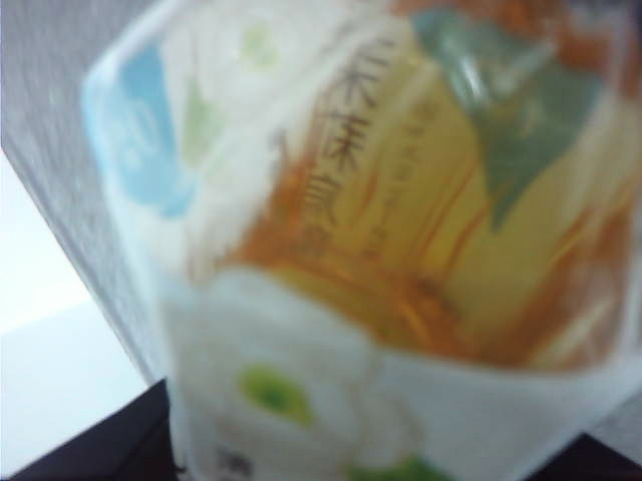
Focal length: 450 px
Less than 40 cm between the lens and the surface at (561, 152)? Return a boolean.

true

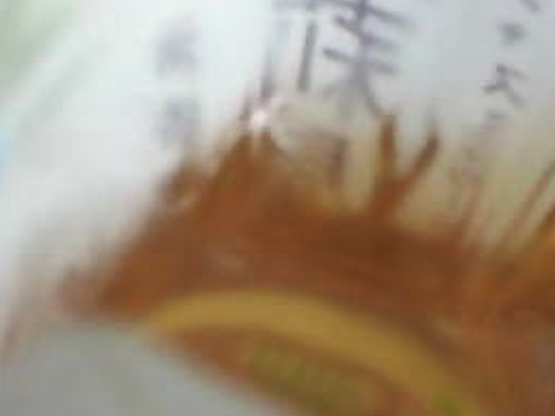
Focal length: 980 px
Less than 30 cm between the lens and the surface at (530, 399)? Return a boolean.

true

